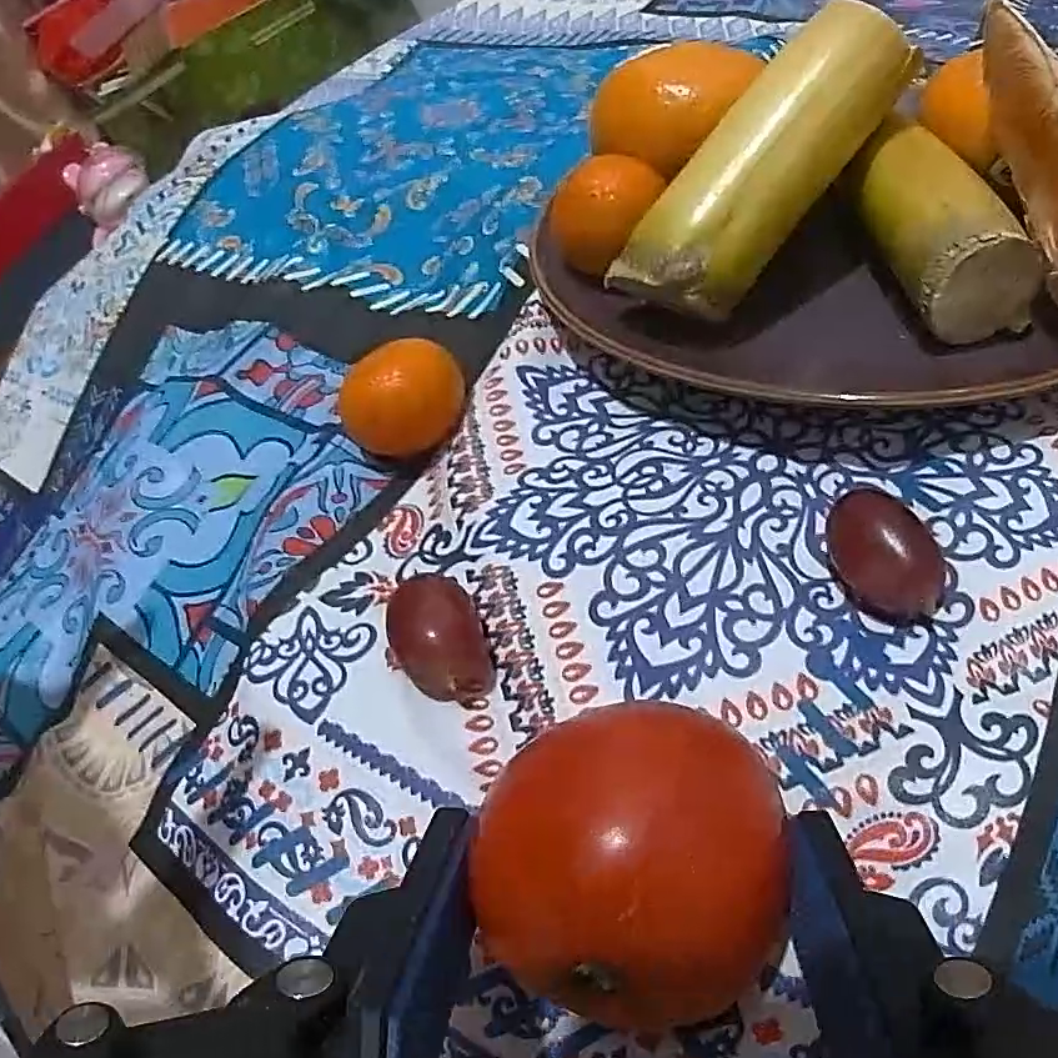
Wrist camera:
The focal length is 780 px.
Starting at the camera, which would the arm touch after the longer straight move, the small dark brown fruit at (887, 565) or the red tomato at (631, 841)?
The small dark brown fruit.
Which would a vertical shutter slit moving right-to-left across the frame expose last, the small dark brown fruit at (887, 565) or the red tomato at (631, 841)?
The red tomato.
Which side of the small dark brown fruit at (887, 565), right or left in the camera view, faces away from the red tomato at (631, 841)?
Right.
